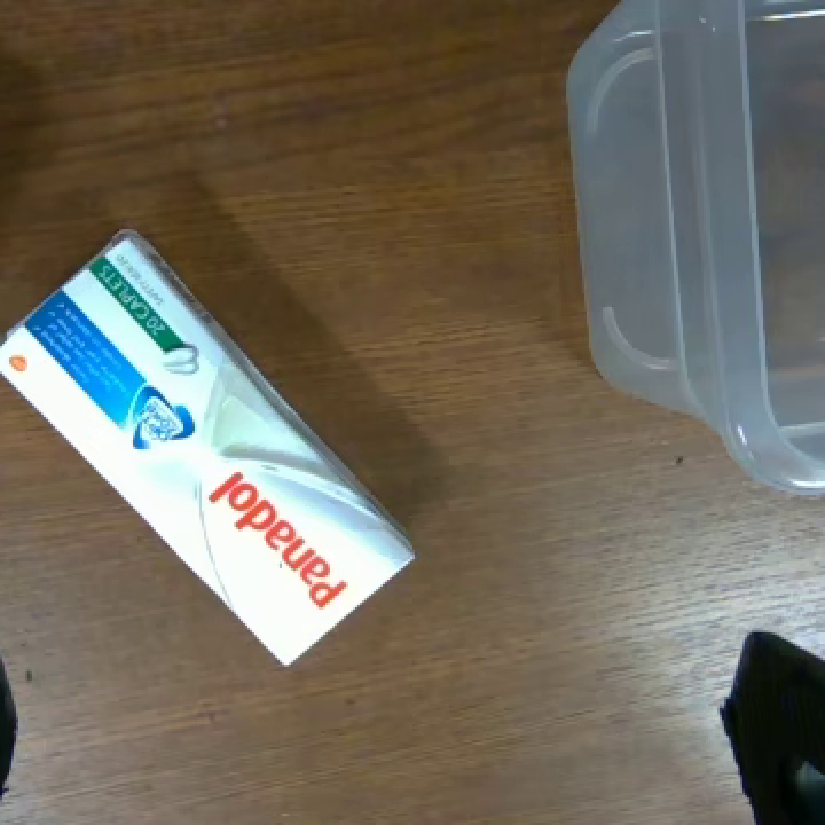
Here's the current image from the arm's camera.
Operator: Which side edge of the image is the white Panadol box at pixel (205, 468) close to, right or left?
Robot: Left
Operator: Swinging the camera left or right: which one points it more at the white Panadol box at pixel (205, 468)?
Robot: Left
